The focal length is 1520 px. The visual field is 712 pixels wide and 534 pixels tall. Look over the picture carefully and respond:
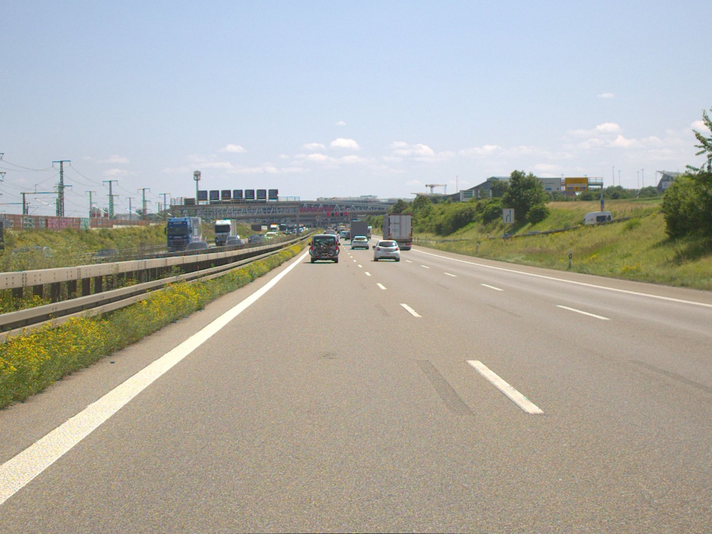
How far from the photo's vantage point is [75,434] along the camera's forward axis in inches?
464

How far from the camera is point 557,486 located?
377 inches

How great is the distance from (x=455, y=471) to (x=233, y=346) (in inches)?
452

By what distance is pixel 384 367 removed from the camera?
718 inches

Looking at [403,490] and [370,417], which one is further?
[370,417]

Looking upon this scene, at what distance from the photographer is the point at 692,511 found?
866cm

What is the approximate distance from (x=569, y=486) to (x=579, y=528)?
1.41 metres

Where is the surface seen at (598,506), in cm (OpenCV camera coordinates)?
(140, 138, 883)

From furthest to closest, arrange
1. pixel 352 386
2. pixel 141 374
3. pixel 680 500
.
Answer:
pixel 141 374, pixel 352 386, pixel 680 500

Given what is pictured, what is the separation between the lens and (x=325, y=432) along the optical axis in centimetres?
1189

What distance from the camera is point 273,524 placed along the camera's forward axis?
8.04 metres

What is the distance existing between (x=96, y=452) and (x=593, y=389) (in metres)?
6.42

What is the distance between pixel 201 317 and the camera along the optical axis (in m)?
28.9

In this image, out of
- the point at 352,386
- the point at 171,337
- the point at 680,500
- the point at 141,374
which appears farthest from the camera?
the point at 171,337

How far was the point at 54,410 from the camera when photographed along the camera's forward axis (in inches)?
526

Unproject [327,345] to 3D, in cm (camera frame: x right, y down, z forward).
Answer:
(-40, 111, 2167)

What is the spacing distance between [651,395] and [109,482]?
702 centimetres

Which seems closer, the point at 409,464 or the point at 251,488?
the point at 251,488

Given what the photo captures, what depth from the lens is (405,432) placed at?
1207 cm

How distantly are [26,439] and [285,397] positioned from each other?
3.72 metres

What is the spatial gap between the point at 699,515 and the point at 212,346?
13.3 metres

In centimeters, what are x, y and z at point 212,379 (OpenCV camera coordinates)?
(-155, 120, 1647)

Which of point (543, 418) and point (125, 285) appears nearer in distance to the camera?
point (543, 418)
